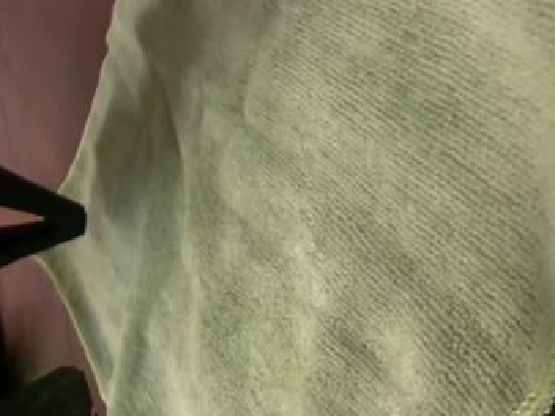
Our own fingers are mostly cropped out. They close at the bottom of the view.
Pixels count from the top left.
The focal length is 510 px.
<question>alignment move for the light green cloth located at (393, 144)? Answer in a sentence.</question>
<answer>To point right at the light green cloth, I need to shift 1.8 centimetres to the right and 2.9 centimetres up.</answer>
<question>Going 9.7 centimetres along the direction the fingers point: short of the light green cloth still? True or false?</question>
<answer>False.</answer>
